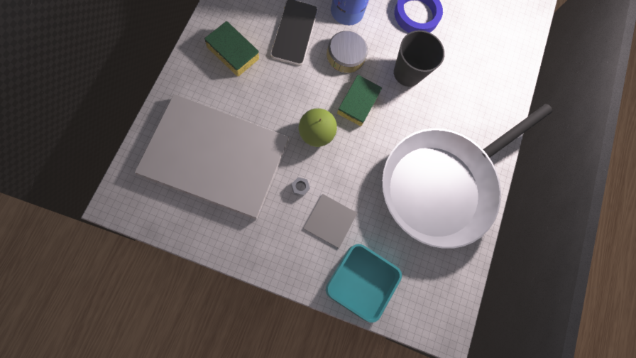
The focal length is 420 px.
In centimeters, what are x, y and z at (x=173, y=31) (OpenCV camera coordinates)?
(-42.2, -43.1, 124.0)

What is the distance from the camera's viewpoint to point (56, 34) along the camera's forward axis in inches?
30.66

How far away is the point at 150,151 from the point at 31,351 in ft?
3.79

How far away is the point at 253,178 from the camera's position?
81.2 cm

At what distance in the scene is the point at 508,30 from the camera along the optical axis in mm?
990

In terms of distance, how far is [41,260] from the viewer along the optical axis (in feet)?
5.08

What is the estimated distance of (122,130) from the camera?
3.832 feet

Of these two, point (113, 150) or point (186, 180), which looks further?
point (113, 150)

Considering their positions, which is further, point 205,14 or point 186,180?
point 205,14

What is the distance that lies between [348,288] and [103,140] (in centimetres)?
74.1

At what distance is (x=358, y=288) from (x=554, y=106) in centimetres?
67.3

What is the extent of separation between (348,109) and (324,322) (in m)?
1.01

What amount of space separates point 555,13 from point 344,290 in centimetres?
104.7

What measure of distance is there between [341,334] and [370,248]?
2.949 ft

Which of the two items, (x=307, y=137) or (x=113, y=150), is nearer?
(x=307, y=137)

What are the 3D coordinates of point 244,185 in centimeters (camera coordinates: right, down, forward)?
(-14.0, 1.3, 80.6)

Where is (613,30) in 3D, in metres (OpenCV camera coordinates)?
(0.636, -0.318, 0.912)

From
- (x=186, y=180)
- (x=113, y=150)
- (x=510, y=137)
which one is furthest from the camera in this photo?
(x=113, y=150)

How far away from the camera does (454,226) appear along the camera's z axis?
85.2 centimetres

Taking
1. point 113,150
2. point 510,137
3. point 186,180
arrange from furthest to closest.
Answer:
1. point 113,150
2. point 510,137
3. point 186,180

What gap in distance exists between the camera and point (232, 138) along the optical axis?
2.713 ft

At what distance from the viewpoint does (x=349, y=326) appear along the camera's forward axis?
5.294 feet

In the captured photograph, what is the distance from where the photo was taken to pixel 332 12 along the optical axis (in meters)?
0.94
